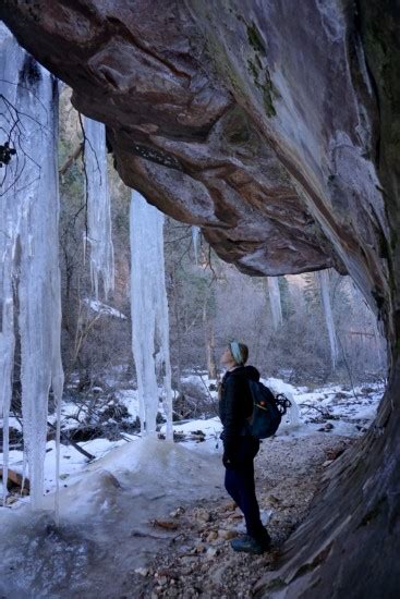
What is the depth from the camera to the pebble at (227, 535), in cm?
301.0
